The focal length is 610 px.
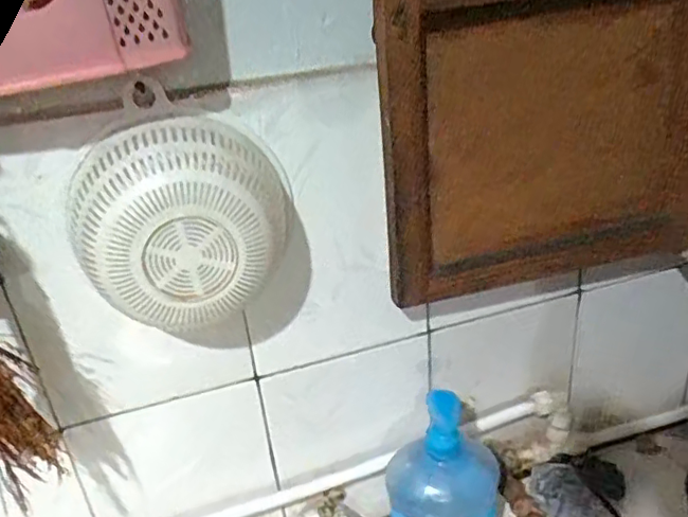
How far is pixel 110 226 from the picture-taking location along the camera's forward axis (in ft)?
1.55

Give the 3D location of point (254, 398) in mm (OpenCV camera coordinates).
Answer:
(-98, 153, 670)

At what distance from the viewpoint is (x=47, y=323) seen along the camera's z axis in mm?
569

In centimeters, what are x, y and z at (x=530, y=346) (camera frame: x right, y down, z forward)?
(24.2, 11.4, 79.2)

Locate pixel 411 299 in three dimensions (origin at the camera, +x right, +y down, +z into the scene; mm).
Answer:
(70, 42, 638)

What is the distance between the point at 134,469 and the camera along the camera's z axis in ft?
2.18

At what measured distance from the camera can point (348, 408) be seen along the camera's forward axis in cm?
71.6

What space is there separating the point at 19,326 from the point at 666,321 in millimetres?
1042

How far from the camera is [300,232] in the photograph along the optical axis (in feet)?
1.97

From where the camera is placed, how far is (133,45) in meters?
0.43

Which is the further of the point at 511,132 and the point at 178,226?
the point at 511,132

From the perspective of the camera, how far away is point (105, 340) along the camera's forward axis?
0.59 metres

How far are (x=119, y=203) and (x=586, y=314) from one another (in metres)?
0.92

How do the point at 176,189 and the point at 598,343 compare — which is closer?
the point at 176,189

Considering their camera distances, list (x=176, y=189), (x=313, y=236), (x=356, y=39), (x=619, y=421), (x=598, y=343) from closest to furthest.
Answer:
1. (x=176, y=189)
2. (x=356, y=39)
3. (x=313, y=236)
4. (x=619, y=421)
5. (x=598, y=343)

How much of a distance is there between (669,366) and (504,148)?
0.76m

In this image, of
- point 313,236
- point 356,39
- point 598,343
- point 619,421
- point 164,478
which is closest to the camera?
point 356,39

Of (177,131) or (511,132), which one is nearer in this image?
(177,131)

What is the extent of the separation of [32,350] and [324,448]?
0.34 metres

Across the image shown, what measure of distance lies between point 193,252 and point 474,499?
1.311ft

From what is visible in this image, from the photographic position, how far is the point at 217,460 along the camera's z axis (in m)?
0.69

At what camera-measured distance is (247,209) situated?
1.595 feet

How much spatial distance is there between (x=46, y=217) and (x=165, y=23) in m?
0.21
